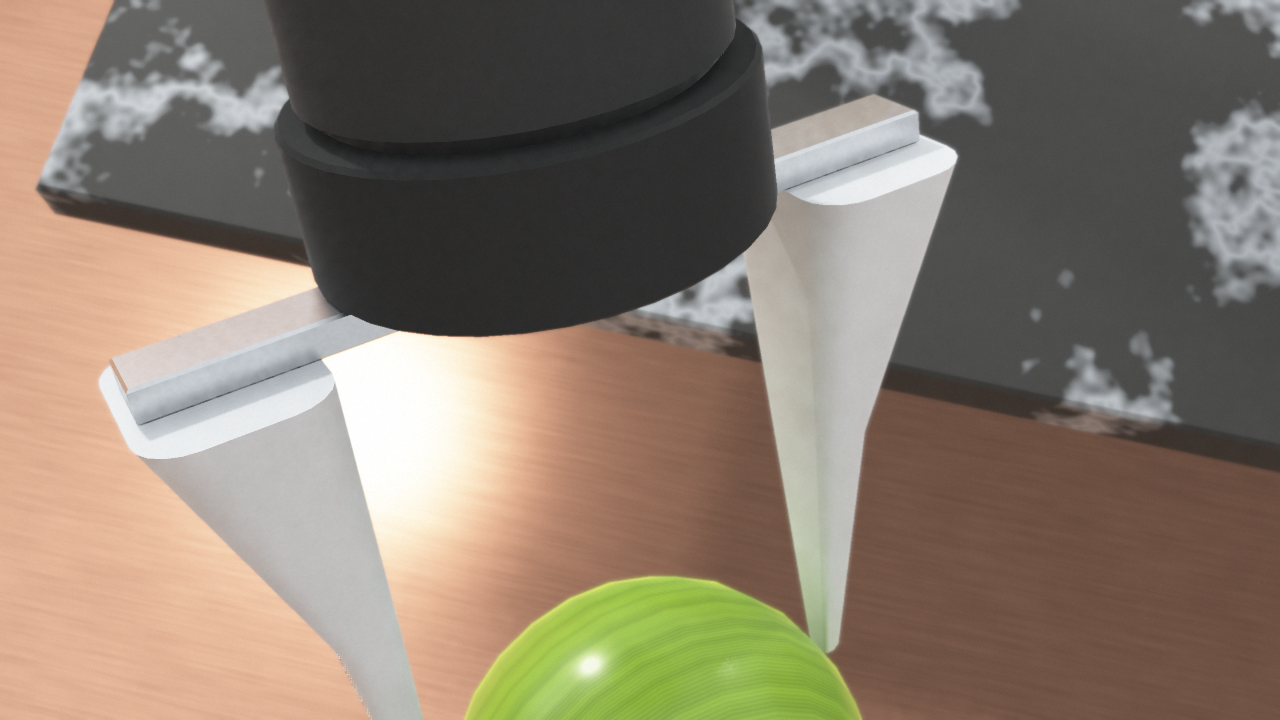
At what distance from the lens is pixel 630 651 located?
0.265 metres

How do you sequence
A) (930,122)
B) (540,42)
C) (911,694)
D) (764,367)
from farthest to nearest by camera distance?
(911,694), (930,122), (764,367), (540,42)

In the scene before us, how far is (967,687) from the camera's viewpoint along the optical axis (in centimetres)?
118.9

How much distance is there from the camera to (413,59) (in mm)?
191

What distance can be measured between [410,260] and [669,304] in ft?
1.482

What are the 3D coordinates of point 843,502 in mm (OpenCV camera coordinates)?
(37, 26, 280)

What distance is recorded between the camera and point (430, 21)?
18.8cm

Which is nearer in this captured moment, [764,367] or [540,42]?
[540,42]

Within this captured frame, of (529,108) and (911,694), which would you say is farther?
(911,694)

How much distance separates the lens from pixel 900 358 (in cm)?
64.3

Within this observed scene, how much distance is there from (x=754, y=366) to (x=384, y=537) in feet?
1.110

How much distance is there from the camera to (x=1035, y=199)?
0.669 metres

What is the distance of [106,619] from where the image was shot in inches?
47.80

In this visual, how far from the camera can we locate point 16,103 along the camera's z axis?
54.60 inches

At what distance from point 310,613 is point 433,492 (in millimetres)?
1029

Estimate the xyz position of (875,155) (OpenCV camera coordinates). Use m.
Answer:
(0.040, -0.034, 0.255)

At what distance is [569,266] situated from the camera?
0.660ft

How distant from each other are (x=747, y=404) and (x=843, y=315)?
1.023m

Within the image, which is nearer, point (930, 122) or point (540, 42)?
point (540, 42)

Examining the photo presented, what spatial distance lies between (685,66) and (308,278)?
45.53 inches

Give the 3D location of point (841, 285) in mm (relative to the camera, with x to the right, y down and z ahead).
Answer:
(33, -12, 251)

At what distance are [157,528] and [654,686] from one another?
1.061 metres

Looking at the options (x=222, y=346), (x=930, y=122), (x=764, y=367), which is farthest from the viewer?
(x=930, y=122)
